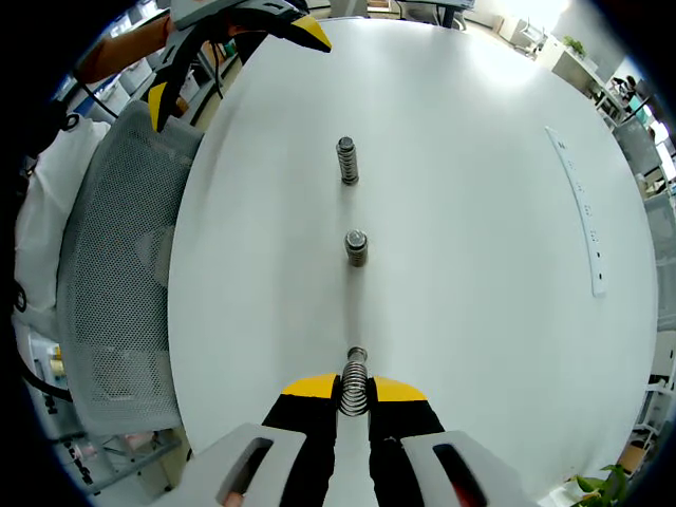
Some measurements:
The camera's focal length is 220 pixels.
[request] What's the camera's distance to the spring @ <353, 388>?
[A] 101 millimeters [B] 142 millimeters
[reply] [A] 101 millimeters
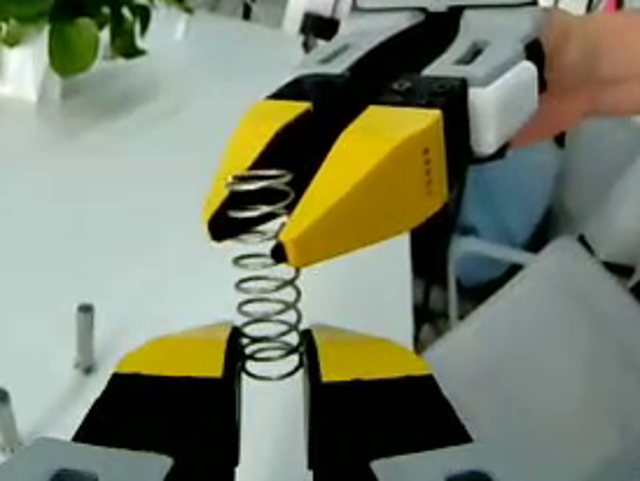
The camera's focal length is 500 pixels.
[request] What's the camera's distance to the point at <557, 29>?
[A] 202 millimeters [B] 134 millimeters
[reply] [A] 202 millimeters
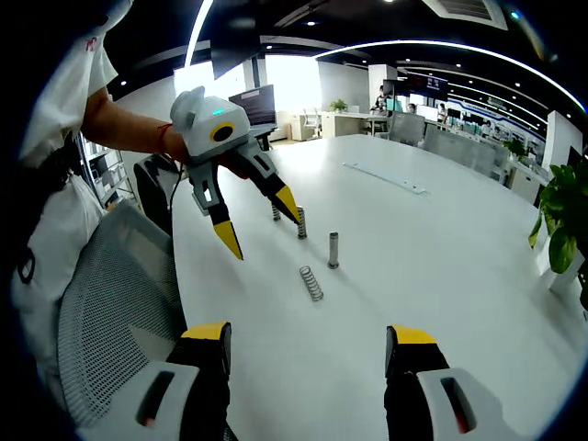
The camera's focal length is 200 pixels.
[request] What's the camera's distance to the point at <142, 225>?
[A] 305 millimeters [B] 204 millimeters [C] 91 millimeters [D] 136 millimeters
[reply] [A] 305 millimeters
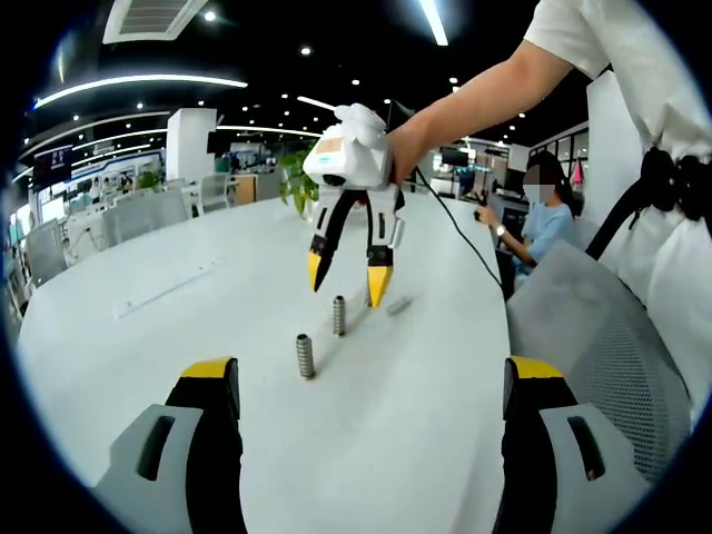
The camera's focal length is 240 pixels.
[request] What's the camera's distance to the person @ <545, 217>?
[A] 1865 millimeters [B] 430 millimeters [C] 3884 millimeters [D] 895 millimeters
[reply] [D] 895 millimeters
